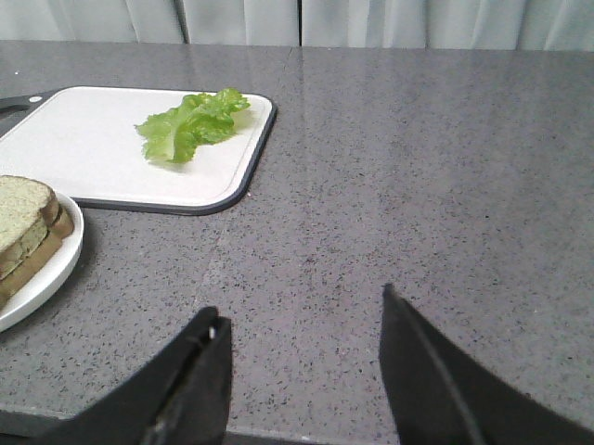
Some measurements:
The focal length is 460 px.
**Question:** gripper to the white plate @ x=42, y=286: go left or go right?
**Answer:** left

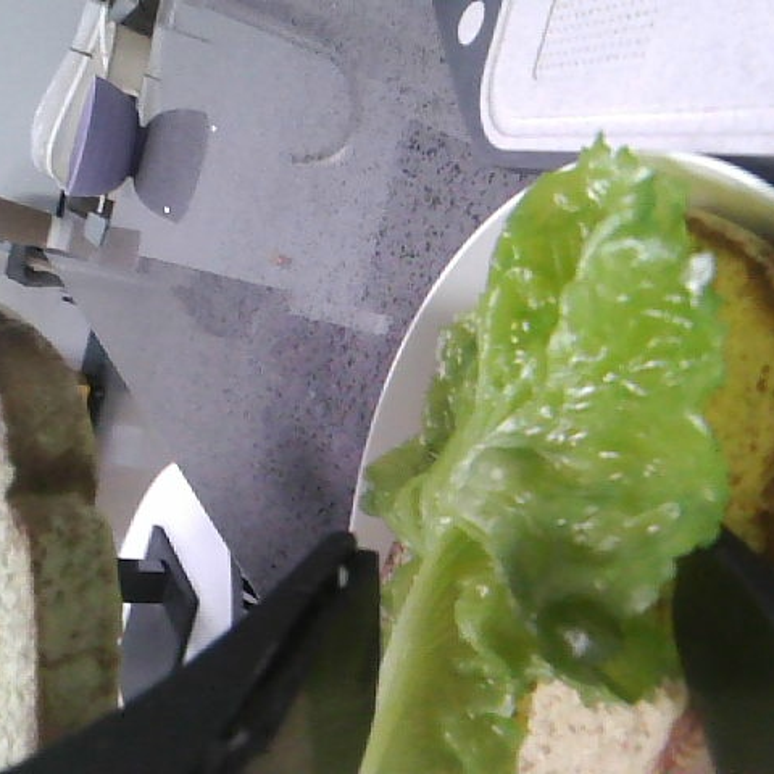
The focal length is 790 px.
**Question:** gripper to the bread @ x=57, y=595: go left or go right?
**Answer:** left

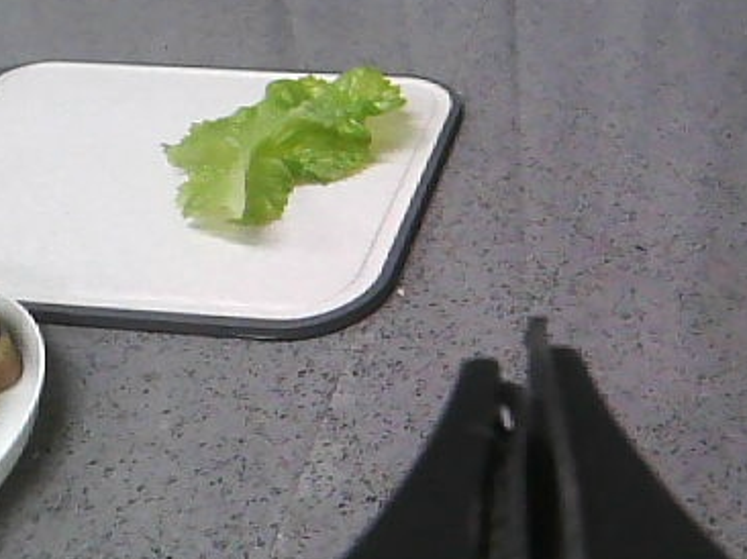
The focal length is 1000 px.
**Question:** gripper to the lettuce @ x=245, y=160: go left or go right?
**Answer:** left

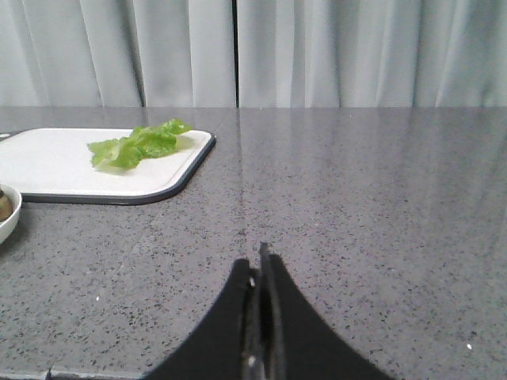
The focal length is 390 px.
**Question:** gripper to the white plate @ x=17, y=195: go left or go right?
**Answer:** left

